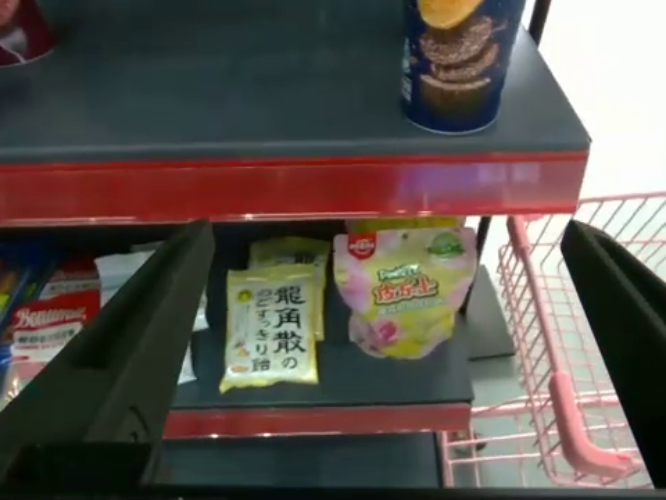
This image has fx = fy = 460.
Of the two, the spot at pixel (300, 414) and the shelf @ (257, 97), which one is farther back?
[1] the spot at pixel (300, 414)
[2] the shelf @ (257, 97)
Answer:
[1]
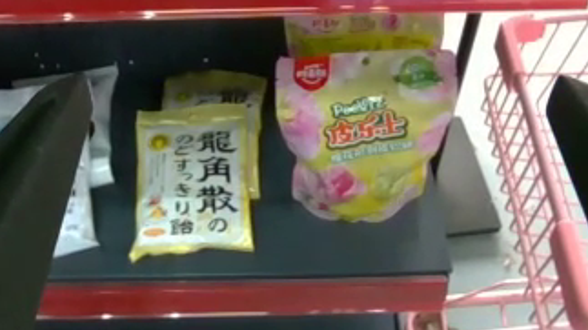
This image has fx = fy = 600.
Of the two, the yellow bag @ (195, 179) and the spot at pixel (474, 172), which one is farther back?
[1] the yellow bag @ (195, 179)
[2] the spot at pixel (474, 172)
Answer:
[2]
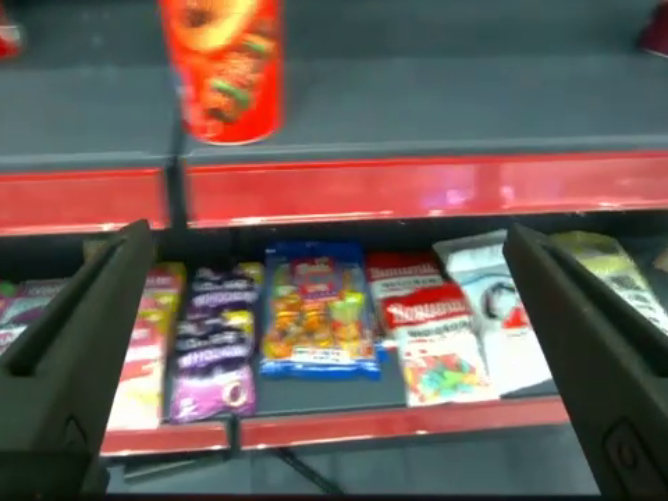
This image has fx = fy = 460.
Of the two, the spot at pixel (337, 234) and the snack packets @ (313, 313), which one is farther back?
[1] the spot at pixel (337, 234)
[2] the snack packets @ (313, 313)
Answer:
[1]
